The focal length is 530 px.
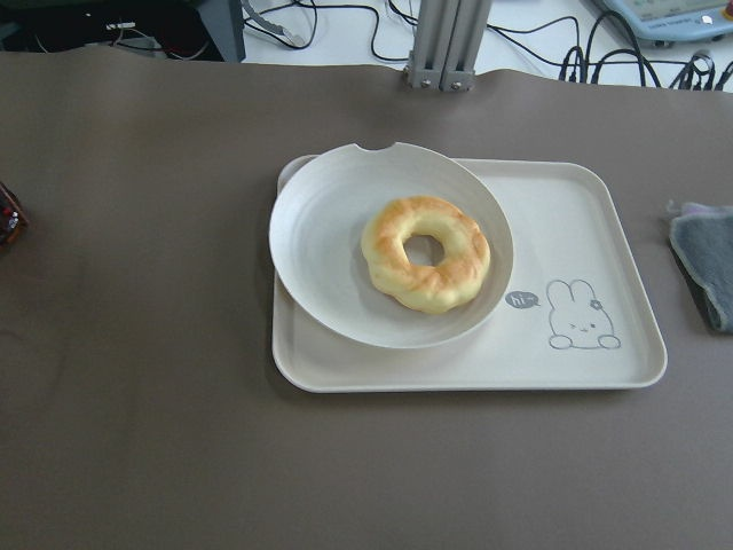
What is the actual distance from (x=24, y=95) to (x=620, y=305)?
22.79 inches

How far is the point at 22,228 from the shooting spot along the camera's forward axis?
43.1 cm

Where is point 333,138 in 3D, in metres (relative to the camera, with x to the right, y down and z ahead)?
(-0.032, -0.136, 0.518)

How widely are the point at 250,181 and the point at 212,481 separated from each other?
25.7 cm

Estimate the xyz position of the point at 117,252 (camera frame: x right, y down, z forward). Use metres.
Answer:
(-0.202, -0.021, 0.430)

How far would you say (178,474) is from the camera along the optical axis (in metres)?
0.349

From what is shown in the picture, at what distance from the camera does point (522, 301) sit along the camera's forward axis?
17.40 inches

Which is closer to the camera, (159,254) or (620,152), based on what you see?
(159,254)

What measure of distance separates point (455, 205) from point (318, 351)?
0.184 metres

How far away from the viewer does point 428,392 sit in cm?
39.5

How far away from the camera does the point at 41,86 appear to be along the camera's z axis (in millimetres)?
515

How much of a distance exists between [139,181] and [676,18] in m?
0.807

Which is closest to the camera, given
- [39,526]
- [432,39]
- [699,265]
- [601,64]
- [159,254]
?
[39,526]

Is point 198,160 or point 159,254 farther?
point 198,160

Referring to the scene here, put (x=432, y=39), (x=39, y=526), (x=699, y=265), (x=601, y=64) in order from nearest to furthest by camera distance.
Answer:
(x=39, y=526)
(x=699, y=265)
(x=432, y=39)
(x=601, y=64)

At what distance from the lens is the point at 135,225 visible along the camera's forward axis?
44.5cm

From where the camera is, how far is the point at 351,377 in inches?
15.44

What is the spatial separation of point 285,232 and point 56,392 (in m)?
0.201

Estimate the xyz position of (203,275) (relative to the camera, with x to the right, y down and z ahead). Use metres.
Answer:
(-0.131, -0.002, 0.426)

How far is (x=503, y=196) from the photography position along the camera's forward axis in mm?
499

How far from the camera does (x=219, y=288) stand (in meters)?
0.422
